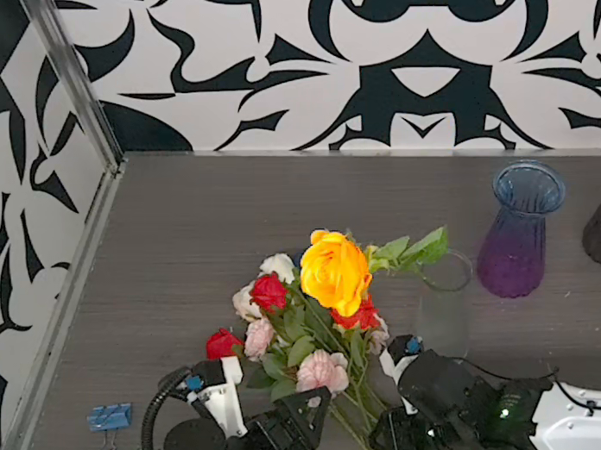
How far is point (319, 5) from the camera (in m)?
1.04
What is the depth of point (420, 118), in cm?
123.8
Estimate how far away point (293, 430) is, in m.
0.70
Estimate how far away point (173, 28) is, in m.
1.08
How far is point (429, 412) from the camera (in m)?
0.67
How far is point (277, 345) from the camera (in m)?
0.94
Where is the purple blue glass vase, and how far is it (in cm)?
(527, 192), 93.8 cm
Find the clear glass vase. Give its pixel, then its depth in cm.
(444, 308), 88.5 cm
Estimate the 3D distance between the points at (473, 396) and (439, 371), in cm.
4.8
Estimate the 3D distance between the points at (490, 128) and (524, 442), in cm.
76.0
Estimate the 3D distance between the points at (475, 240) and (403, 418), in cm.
36.1
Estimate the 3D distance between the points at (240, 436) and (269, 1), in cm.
67.5
